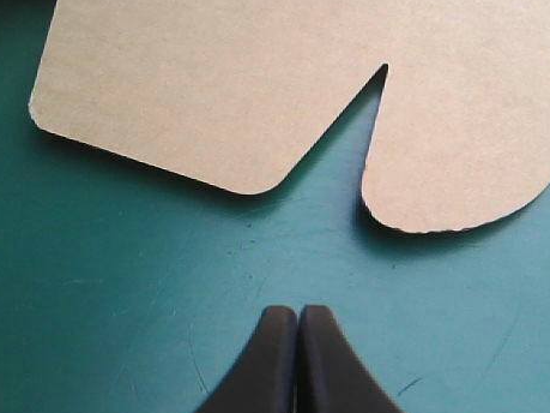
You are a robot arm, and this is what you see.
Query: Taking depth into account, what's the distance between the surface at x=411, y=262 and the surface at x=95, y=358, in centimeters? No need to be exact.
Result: about 13 cm
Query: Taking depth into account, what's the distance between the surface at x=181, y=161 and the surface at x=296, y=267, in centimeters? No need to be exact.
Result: about 7 cm
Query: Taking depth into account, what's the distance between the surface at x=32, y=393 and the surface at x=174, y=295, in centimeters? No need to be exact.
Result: about 6 cm
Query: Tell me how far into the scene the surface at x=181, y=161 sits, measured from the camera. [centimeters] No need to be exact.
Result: about 27 cm
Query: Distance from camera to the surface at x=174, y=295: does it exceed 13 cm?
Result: yes
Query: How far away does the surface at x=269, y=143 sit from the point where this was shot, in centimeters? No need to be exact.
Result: about 28 cm
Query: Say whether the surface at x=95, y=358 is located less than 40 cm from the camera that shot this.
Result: yes
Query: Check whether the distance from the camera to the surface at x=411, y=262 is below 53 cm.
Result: yes
